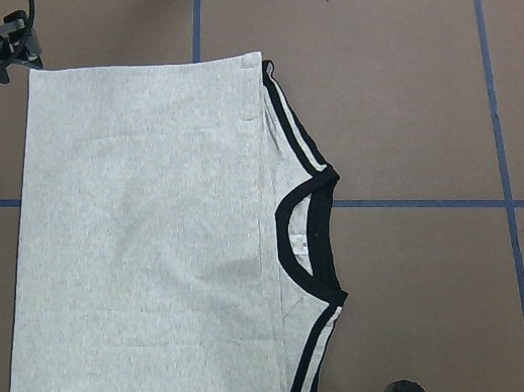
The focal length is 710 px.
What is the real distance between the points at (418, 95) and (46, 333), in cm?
58.8
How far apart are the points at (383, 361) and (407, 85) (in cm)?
39.6
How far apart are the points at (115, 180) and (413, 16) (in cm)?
49.4
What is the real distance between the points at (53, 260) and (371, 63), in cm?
51.2
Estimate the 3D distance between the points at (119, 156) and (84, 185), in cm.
6.2
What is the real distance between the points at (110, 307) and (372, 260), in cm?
32.6
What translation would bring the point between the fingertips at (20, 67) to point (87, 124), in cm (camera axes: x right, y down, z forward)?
5.4, 3.7, 12.3
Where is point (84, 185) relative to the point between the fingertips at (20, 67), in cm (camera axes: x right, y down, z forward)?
5.5, 12.0, 9.6
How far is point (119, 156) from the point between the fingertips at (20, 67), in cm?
17.1
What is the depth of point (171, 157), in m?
0.913
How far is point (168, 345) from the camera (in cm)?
82.6
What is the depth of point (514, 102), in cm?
96.1
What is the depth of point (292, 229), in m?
0.882
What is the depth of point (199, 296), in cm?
84.2
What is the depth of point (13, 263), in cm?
86.3
